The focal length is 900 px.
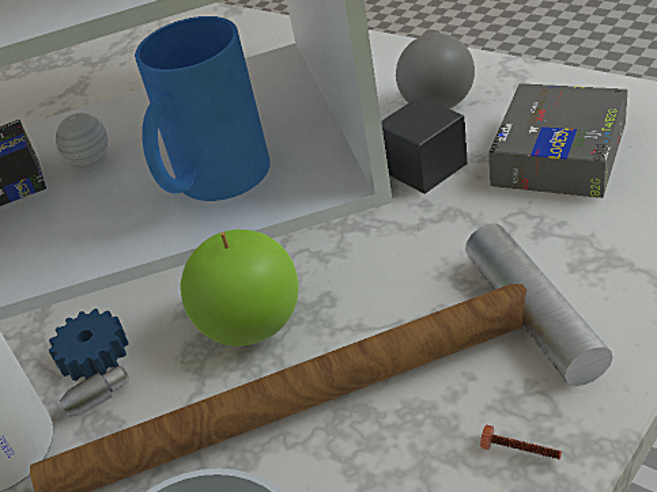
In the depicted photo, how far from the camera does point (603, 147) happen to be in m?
0.573

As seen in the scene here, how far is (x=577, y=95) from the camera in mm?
619

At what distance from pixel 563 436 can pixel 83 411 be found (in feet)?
0.859

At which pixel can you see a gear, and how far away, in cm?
(89, 344), 53.3 cm

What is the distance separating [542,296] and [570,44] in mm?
1861

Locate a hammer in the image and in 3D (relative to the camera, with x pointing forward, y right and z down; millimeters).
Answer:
(347, 371), at (478, 10, 67)

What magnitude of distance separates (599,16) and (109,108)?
181.3cm

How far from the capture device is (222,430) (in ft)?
1.534

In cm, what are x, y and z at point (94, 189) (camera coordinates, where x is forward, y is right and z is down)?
(66.3, -17.5, -4.3)

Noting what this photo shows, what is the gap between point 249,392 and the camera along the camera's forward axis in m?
0.473

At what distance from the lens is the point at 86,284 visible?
0.587 meters

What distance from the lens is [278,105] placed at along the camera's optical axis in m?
0.707

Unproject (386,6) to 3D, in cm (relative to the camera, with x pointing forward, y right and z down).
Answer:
(252.5, 15.8, -66.2)

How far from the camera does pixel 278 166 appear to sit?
64.6 centimetres

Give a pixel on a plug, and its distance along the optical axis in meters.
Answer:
(93, 392), 0.505 meters

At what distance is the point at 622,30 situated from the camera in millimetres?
2228

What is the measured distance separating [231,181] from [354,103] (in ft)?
0.336
